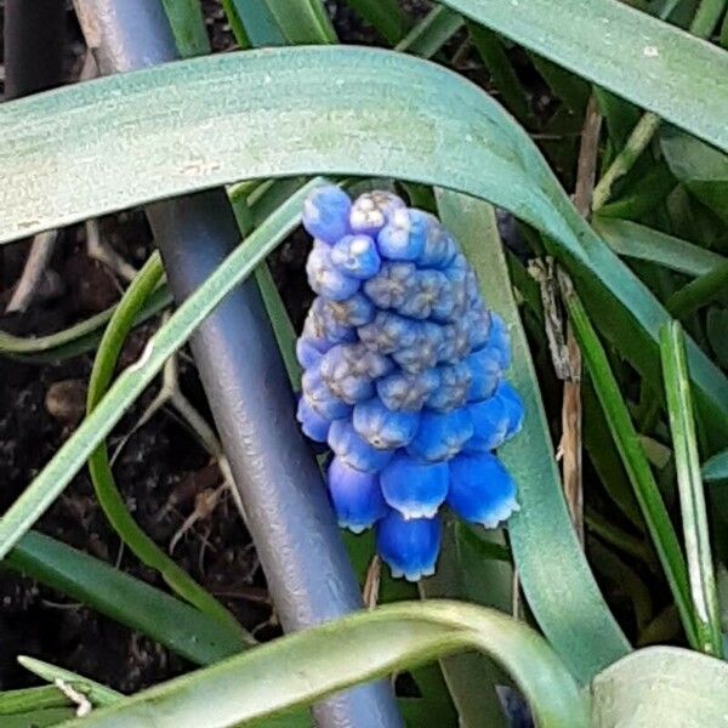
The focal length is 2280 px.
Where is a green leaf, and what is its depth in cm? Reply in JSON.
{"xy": [350, 666], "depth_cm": 16.0}
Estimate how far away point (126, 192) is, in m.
0.16
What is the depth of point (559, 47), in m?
0.19
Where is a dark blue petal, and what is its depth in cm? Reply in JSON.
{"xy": [481, 489], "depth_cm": 17.8}
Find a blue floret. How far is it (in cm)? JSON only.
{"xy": [402, 375], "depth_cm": 16.8}
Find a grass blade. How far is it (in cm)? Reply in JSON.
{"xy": [536, 479], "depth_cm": 18.7}
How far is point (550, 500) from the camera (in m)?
0.19
